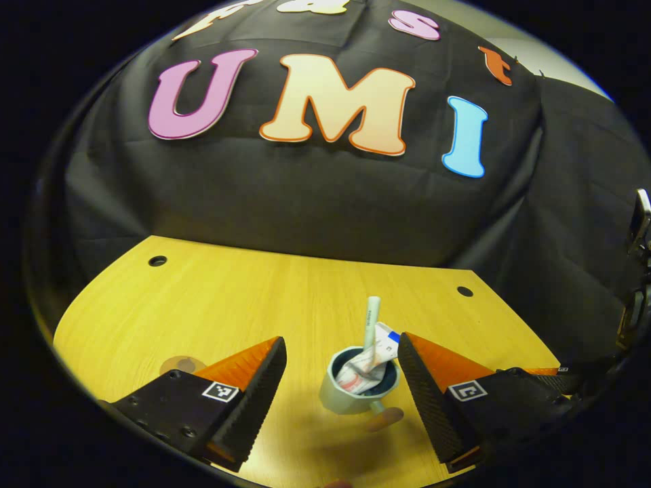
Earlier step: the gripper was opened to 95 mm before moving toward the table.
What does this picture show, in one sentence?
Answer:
A gripper's two black and orange fingers are on either side of a pale cup holding a few items on a yellow wooden table.
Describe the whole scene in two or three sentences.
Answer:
A wide-angle view looks over a yellow wooden tabletop toward a black cloth backdrop decorated with colourful letters. Two black and orange gripper fingers with square markers reach in from the bottom, with a pale cup between them. The cup holds a light stick-like item and a white packet or tube with some coloured markings.
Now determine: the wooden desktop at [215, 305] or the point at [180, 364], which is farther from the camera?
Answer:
That's the wooden desktop.
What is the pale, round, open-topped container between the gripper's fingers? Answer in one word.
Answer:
Cup
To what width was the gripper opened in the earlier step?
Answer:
The gripper was opened to 95 mm.
